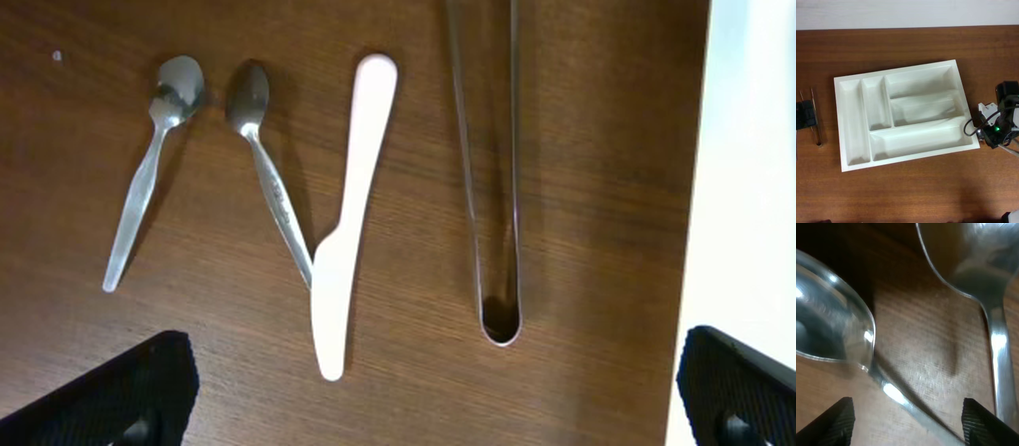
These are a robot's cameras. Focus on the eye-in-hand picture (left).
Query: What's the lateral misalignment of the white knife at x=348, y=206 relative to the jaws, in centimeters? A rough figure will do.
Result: 5 centimeters left.
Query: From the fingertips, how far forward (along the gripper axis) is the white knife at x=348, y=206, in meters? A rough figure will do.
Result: 0.17 meters forward.
